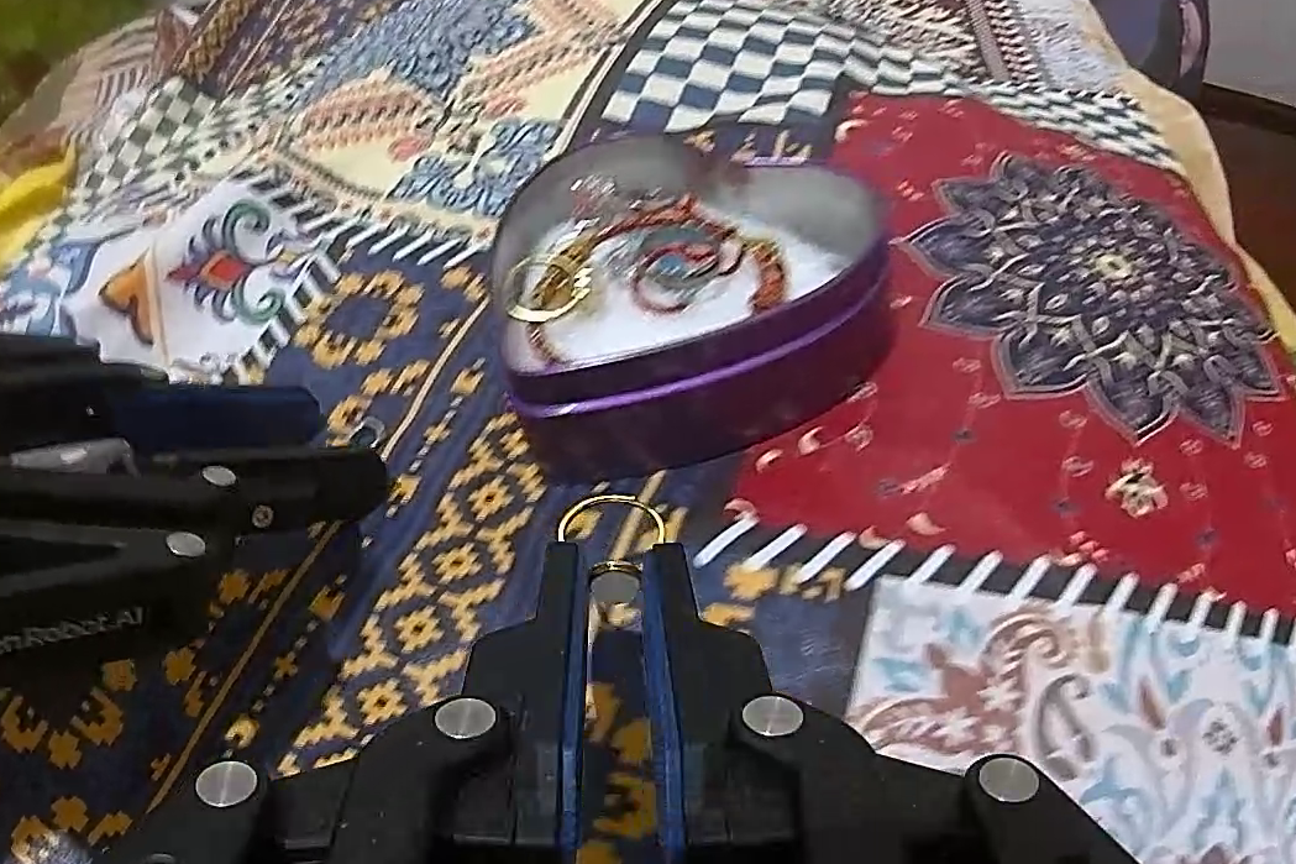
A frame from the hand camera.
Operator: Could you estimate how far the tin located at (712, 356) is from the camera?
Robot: The camera is 0.15 m from the tin located at (712, 356).
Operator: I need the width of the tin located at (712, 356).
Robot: I'd estimate 0.09 m.
